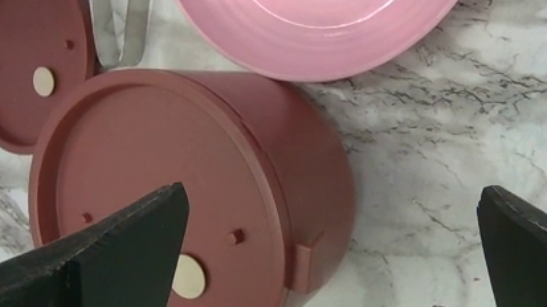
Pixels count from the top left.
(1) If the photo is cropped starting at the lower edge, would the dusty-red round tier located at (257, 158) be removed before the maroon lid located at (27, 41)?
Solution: yes
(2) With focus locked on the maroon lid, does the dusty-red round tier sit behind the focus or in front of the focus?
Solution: in front of the focus
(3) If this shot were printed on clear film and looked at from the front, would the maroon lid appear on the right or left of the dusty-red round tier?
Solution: left
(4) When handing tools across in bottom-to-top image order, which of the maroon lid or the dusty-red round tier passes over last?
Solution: the maroon lid
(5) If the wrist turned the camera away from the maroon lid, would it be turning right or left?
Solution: right
